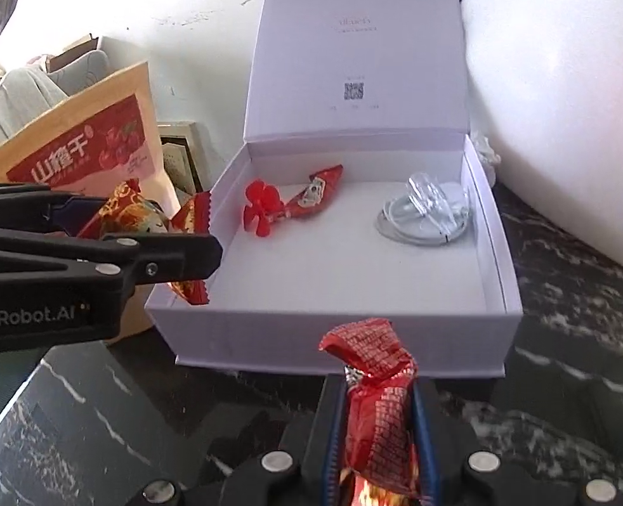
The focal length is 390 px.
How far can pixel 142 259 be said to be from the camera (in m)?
0.12

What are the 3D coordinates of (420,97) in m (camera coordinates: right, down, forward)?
(0.099, -0.152, 0.344)

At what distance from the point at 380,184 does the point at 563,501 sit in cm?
35.1

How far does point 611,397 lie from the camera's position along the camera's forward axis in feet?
0.59

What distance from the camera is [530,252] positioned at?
0.29 meters

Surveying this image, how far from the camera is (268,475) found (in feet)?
0.23

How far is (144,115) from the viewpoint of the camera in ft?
0.85

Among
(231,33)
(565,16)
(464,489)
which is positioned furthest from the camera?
(231,33)

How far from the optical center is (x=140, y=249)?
125 millimetres

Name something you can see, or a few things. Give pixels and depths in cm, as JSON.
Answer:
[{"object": "dark marble table", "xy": [557, 289], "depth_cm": 25.3}, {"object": "bar", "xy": [379, 416], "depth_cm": 9.6}, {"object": "box", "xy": [262, 341], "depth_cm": 22.6}]

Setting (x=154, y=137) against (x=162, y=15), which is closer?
(x=154, y=137)

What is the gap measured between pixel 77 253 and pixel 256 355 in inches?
6.06

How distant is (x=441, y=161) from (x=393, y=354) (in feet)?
0.94

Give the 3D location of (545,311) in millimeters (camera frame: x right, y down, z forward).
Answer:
(166, 41, 241)

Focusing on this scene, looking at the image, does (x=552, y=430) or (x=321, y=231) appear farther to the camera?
(x=321, y=231)

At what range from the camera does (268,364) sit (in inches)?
9.60

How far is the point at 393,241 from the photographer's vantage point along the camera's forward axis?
0.32 meters

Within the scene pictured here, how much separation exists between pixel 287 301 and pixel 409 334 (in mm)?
114
